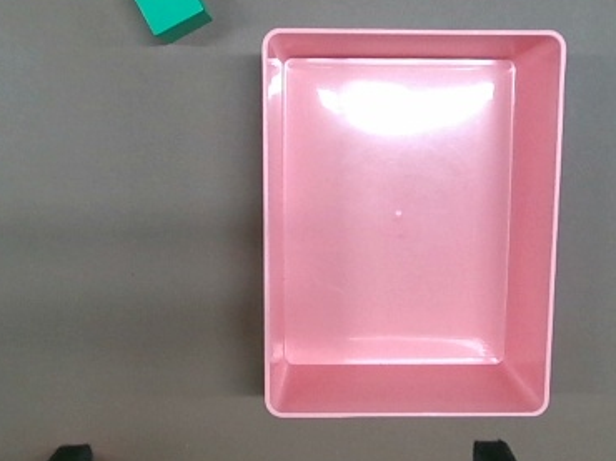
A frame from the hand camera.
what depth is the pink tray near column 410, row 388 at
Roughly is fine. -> 23in
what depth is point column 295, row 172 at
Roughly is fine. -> 24in
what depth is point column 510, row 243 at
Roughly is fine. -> 24in
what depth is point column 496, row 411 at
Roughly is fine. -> 21in
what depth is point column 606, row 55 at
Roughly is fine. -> 23in
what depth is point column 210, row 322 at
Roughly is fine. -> 25in
